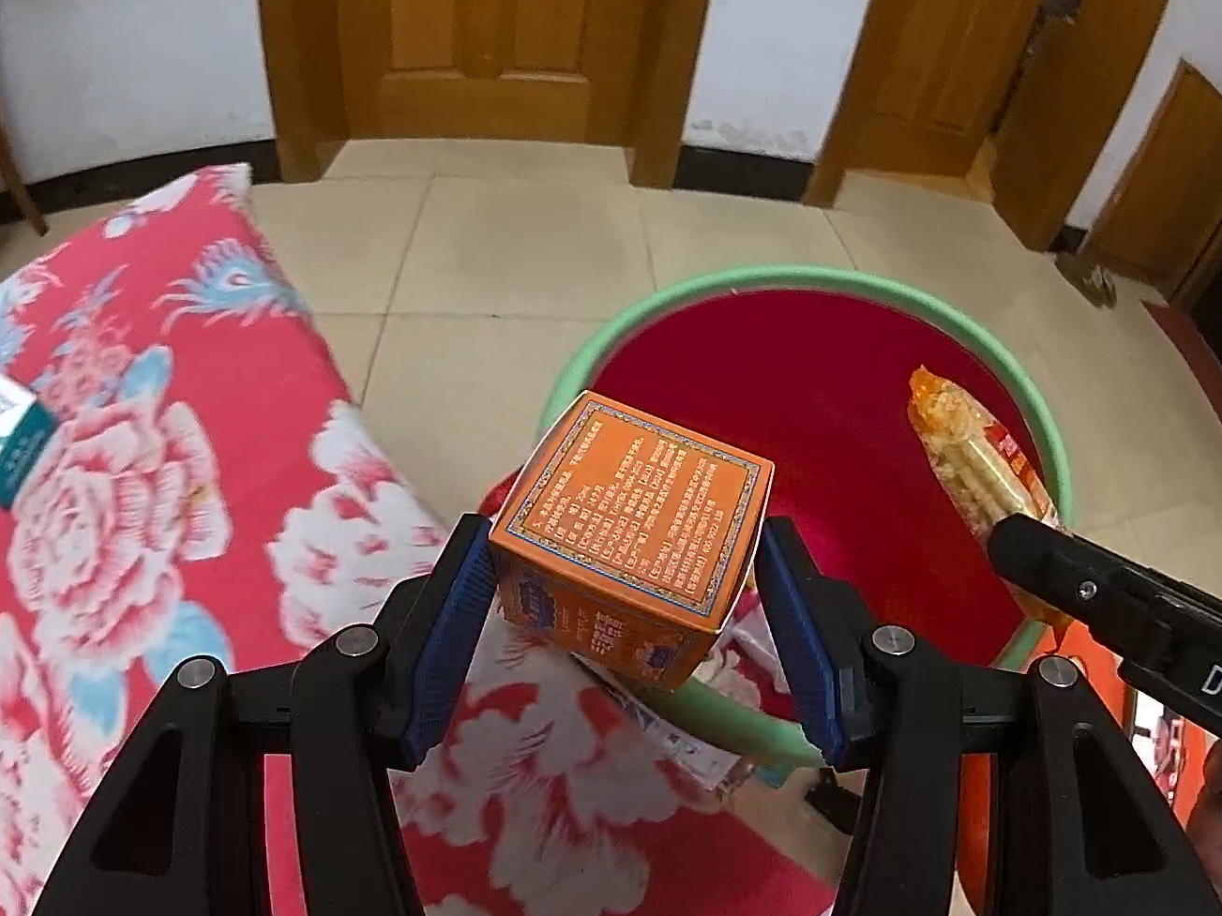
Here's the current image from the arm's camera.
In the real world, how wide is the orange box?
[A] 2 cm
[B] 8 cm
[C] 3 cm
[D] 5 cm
D
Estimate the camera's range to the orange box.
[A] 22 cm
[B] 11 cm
B
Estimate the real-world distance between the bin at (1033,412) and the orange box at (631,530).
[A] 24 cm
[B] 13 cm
A
